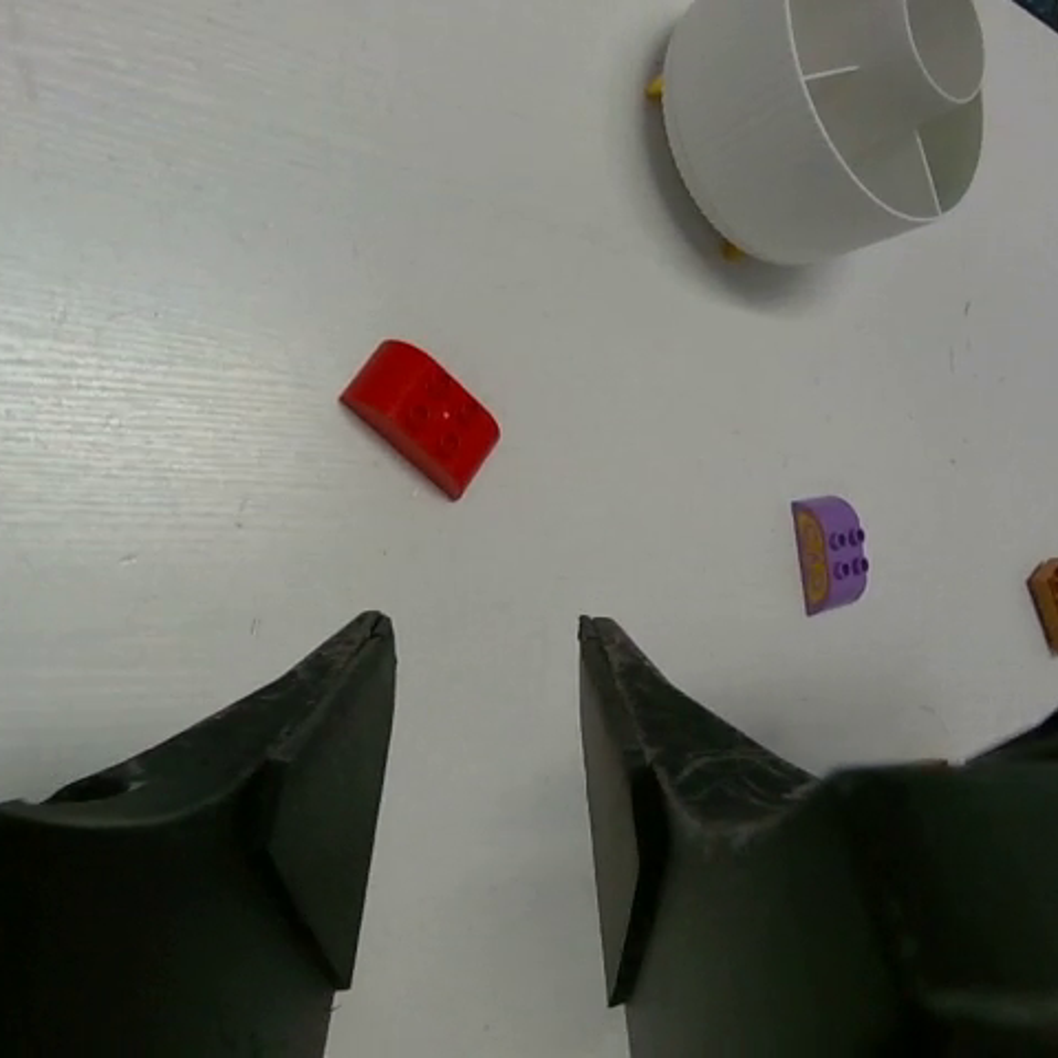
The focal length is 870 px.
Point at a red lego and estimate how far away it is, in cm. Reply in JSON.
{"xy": [404, 395], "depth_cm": 32.9}
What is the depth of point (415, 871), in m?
0.340
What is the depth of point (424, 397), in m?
0.333
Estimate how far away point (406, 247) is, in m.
0.353
